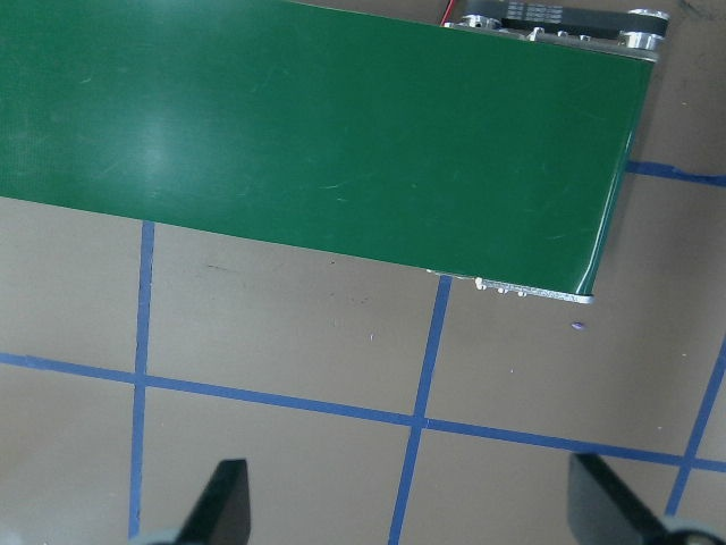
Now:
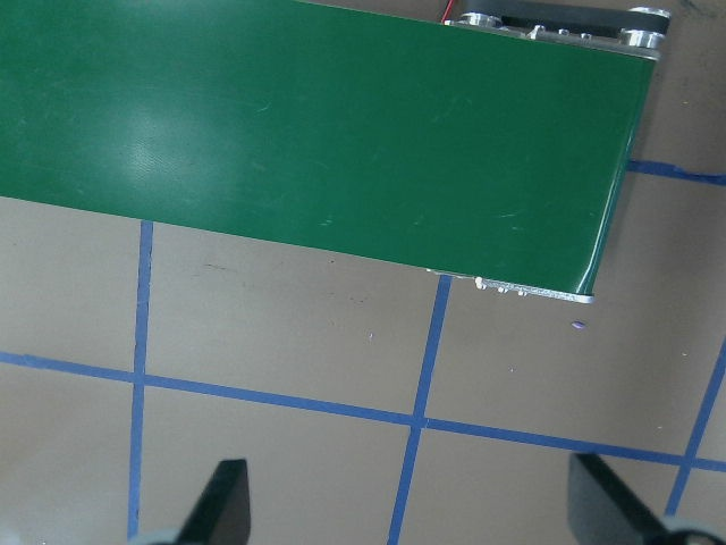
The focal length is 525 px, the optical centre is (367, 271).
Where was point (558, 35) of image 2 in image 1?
[557, 37]
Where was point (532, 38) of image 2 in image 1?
[531, 39]
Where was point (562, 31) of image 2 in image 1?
[561, 33]
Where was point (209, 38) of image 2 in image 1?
[210, 40]
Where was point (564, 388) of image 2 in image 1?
[564, 389]
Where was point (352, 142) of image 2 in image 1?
[352, 143]
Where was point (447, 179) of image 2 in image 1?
[447, 181]
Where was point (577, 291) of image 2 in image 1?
[577, 291]
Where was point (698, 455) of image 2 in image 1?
[697, 456]
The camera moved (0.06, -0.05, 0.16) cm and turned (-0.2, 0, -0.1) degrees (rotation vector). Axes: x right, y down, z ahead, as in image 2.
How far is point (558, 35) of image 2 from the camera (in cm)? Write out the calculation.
In image 1: (557, 37)
Lens distortion: small
Without the rotation = (557, 37) rotated by (0.2, 0, 0.1) degrees = (558, 35)
Disparity in x = 558 - 558 = 0 px, too small to triangulate
Depth by eye ~ 32.2 cm
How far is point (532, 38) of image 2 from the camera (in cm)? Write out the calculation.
In image 1: (531, 39)
Lens distortion: small
Without the rotation = (531, 39) rotated by (0.2, 0, 0.1) degrees = (532, 37)
Disparity in y = 37 - 38 = -1 px, too small to triangulate
Depth by eye ~ 31.6 cm
